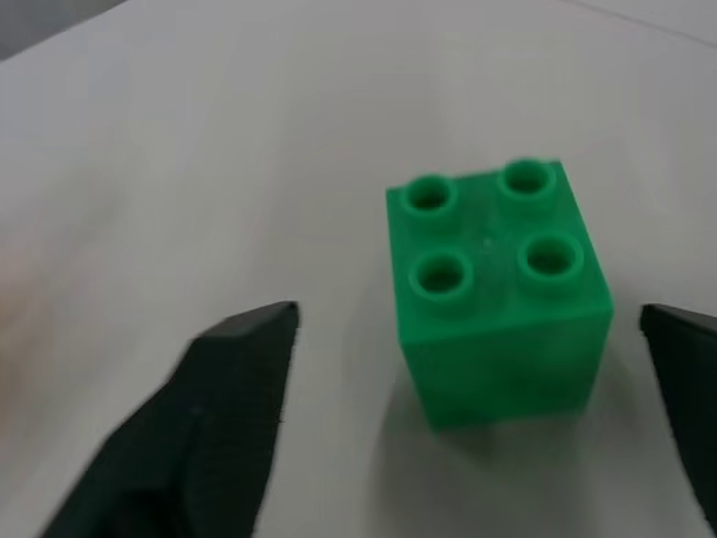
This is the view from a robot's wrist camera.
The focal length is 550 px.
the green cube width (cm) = 3.3
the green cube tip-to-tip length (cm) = 4.8
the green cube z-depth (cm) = 8.4
